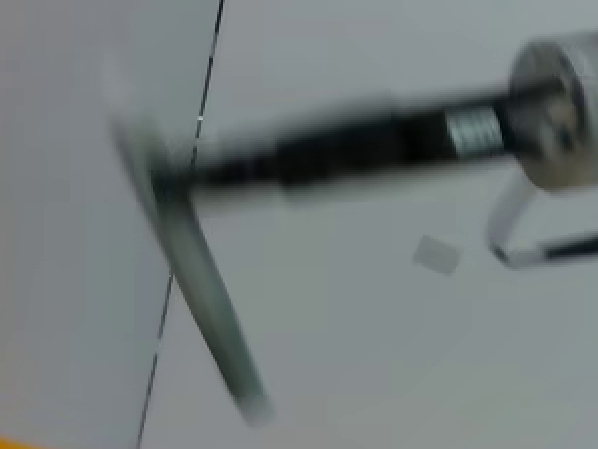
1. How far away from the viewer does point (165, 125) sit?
900 mm
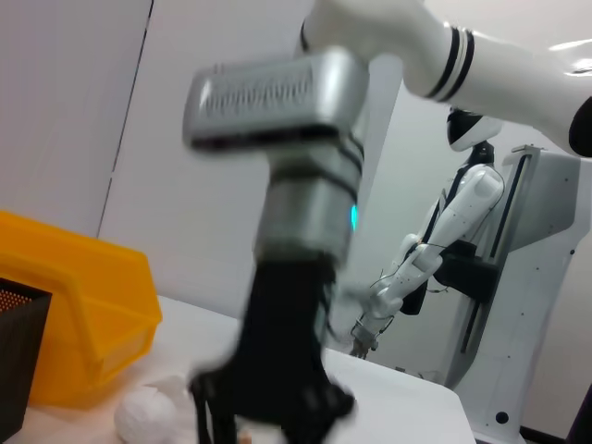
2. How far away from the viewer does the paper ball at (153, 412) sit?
475 mm
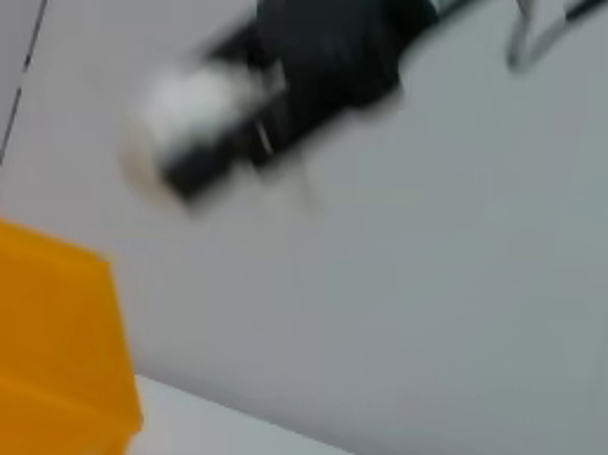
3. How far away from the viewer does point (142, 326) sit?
938 mm
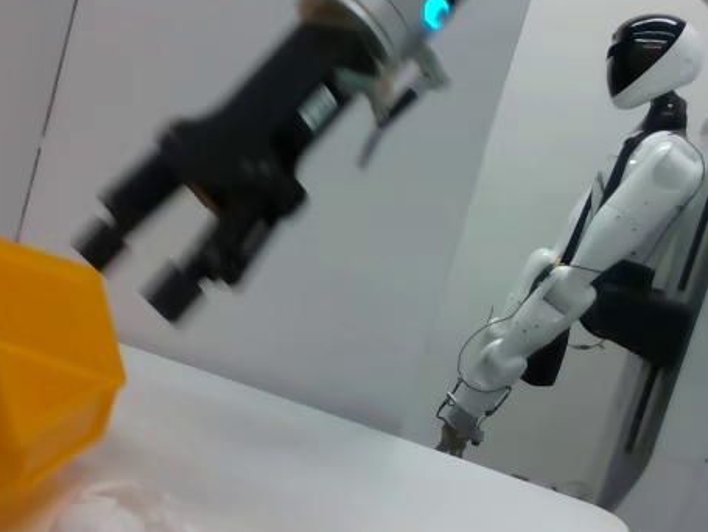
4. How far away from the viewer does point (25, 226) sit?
921 mm
